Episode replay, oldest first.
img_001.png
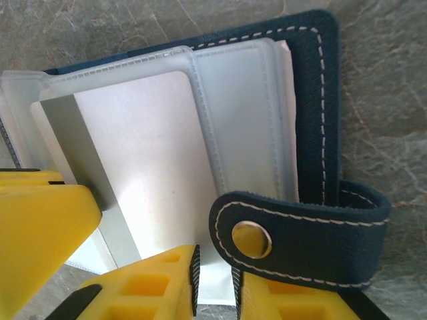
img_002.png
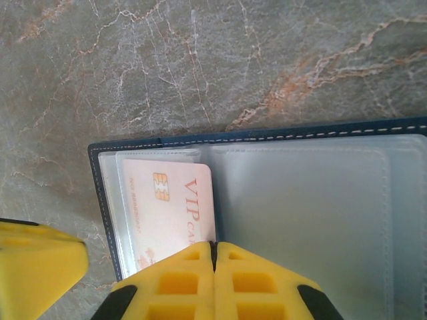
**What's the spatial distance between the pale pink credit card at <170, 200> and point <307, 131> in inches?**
2.5 inches.

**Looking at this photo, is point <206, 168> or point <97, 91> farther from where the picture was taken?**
Point <97, 91>.

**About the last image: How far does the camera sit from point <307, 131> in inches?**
3.2 inches.

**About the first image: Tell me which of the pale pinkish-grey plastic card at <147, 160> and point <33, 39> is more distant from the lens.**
Point <33, 39>.

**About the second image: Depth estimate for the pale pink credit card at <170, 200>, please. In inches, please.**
4.4 inches.

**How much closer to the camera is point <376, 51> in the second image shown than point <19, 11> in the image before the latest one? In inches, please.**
1.4 inches.

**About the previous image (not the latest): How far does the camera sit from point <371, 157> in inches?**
2.5 inches.

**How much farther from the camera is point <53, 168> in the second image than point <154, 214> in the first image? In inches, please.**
3.6 inches.

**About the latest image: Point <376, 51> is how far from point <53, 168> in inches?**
7.8 inches.

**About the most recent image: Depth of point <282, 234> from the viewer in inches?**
3.6 inches.

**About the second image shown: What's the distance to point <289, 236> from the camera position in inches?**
3.6 inches.

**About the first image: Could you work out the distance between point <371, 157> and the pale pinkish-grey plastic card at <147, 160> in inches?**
2.5 inches.

